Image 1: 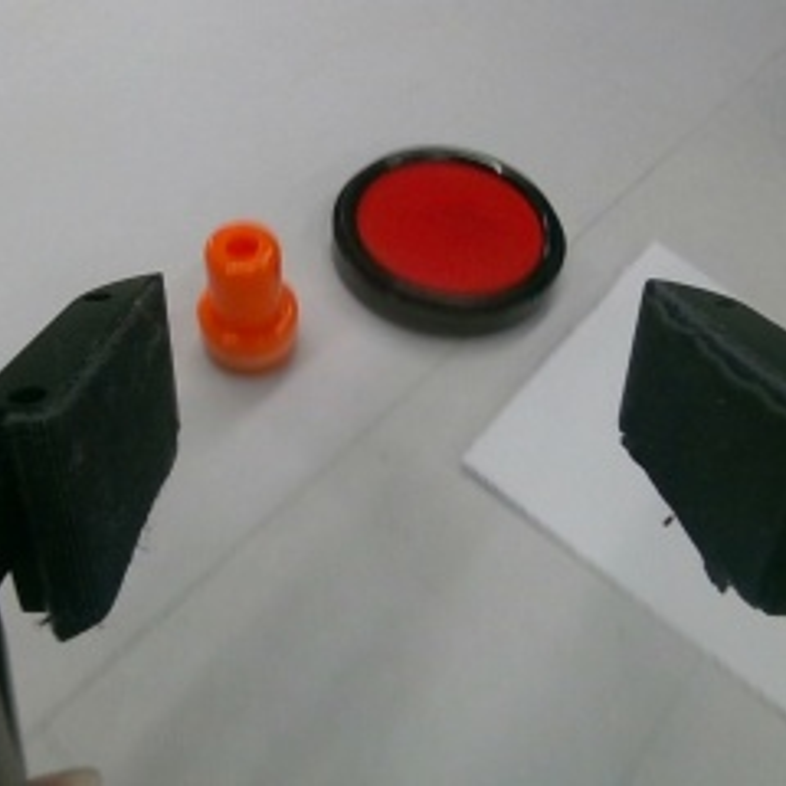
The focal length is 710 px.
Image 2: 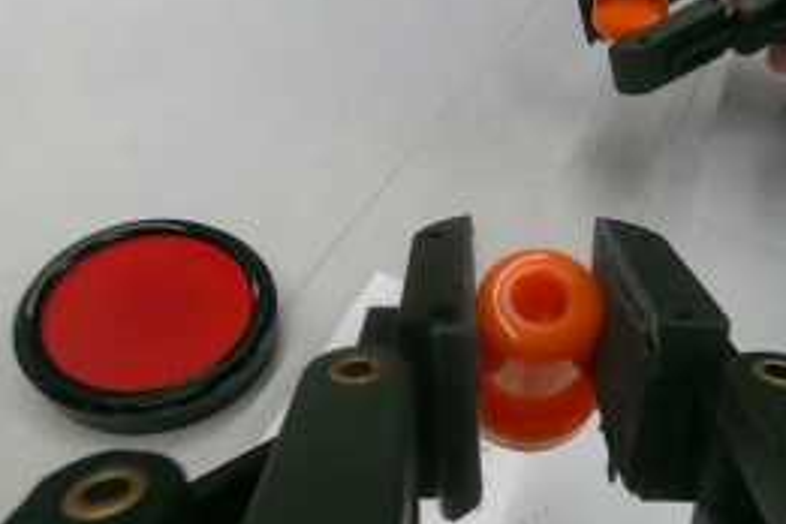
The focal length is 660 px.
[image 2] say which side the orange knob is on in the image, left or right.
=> Right.
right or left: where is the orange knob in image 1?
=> Left.
